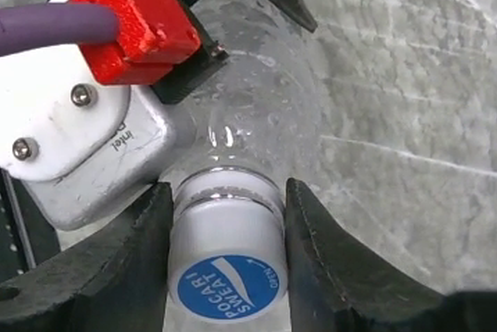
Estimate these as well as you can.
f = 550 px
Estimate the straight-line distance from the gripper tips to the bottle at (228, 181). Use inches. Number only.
0.5
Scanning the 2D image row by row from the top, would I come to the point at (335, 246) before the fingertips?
no
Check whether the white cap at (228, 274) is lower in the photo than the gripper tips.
yes
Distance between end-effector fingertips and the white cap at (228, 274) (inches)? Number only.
1.1
